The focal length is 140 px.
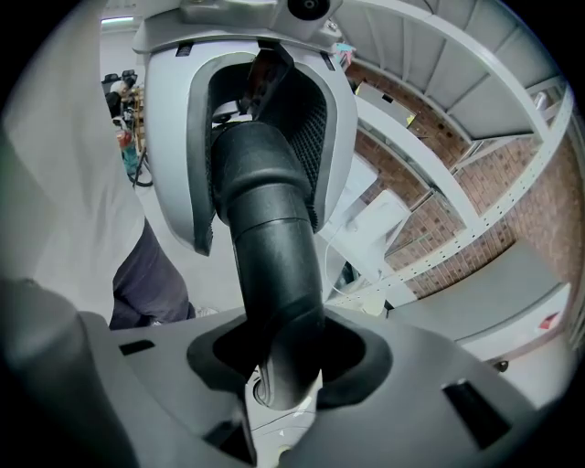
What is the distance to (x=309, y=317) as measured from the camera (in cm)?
7.0

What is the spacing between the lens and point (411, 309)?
3.238ft

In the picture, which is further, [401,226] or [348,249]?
[401,226]

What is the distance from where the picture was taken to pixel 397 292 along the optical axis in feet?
3.728

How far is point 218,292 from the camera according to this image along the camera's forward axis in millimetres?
767

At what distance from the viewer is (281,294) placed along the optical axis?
2.64 inches

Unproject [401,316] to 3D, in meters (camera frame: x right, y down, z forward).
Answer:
(1.080, 0.777, 1.032)

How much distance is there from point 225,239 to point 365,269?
2.958 ft

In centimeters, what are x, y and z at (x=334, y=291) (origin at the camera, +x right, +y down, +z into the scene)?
(29.6, 37.4, 90.7)

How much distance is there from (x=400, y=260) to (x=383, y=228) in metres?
0.829

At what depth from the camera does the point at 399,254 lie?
1.017 metres

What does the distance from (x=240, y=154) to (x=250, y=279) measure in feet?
0.214

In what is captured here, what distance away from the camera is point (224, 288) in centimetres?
79.4

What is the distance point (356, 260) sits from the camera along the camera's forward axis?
0.538 m

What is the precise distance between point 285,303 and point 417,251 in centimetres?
135.1

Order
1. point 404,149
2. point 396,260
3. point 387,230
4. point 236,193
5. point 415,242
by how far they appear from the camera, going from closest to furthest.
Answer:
point 236,193, point 404,149, point 387,230, point 415,242, point 396,260

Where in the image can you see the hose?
(138,172)

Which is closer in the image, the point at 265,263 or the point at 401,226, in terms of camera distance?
the point at 265,263
